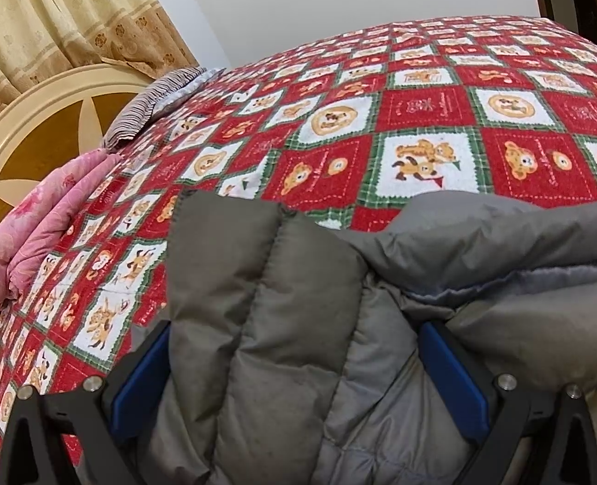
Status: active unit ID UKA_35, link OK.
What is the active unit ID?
UKA_35
Identify whichever of pixel (x=154, y=298) and the grey puffer jacket located at (x=287, y=306) lies farther from the camera.
Pixel (x=154, y=298), by depth.
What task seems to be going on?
Handling clothing on a bed, perhaps folding it.
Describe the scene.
Two gripper fingers with blue pads are at a puffy grey garment in the foreground. Behind it is a bed covered in a red and white checked spread with cartoon bears, with striped and pink bedding along the left side. A curved headboard, a patterned beige curtain and a pale wall are in the background.
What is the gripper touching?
The gripper is holding a grey, quilted, puffy garment that looks like a jacket.
Can you tell how far pixel (x=337, y=244) is from the camera?
About 10.3 centimetres from the camera.
the depth at the spot located at (x=153, y=103)?
Depth: 101.3 centimetres.
Estimate how far from the lens the red bear-patterned quilt located at (x=434, y=112) is.
Approximately 23.2 centimetres.
